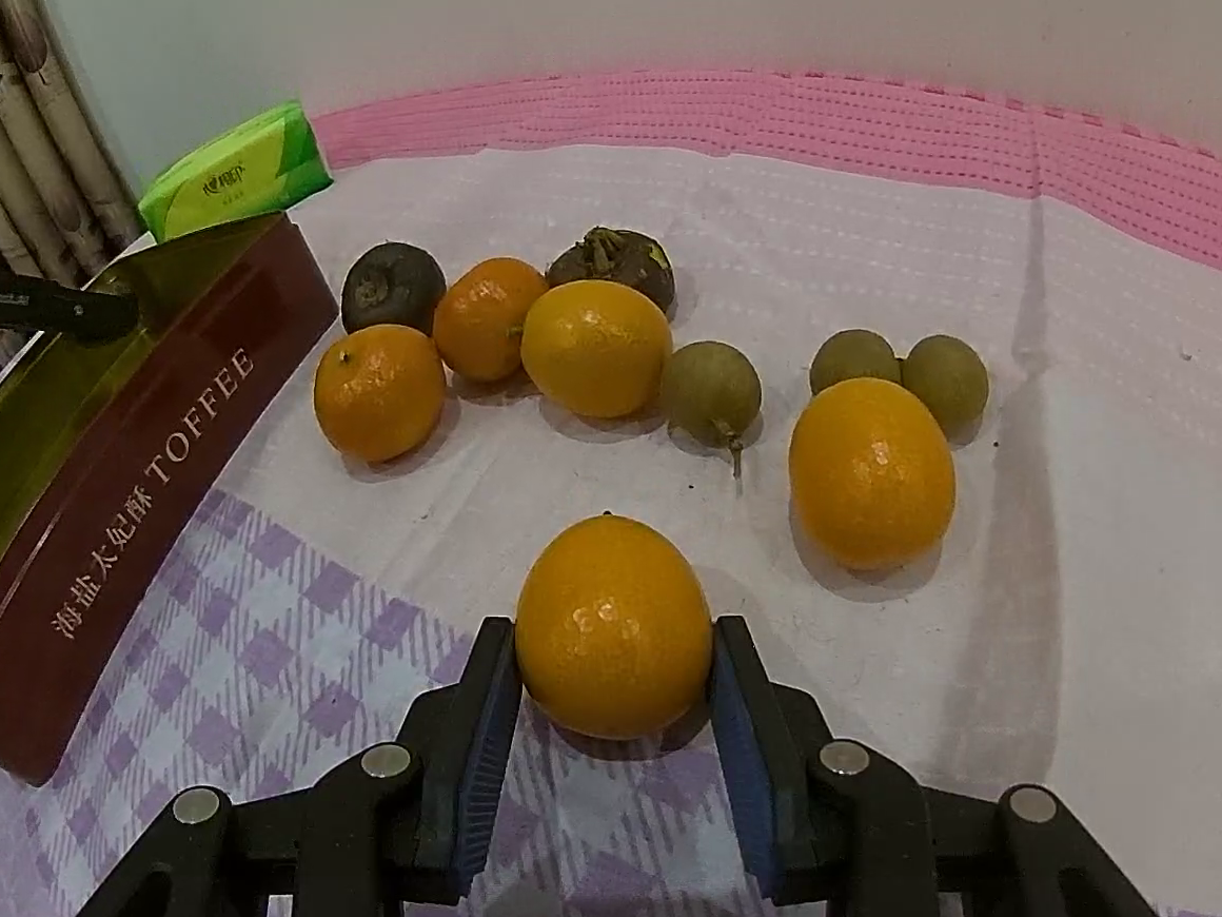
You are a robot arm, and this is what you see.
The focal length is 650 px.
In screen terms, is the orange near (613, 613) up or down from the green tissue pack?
down
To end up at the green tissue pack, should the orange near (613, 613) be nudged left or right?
left
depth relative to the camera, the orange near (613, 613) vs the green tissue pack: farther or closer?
closer
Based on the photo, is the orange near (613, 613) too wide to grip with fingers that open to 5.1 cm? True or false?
false
